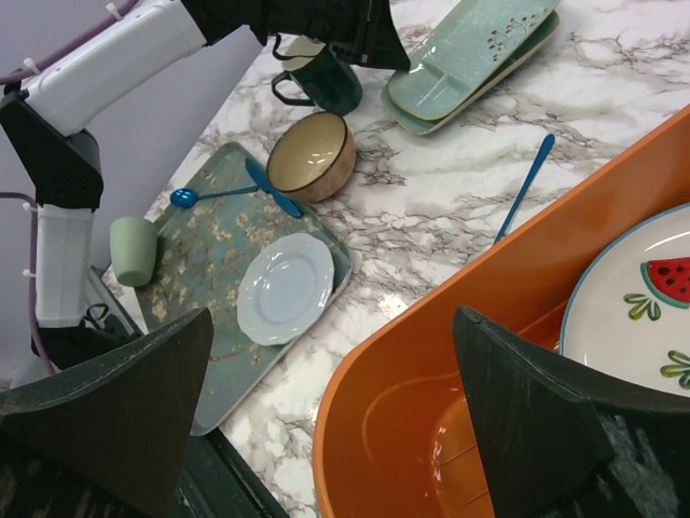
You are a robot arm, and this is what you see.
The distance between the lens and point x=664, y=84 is 41 cm.
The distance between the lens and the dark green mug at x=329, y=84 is 60 cm.
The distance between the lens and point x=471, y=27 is 55 cm.
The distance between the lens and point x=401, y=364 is 29 cm.
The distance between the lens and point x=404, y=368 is 29 cm.
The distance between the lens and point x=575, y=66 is 47 cm.
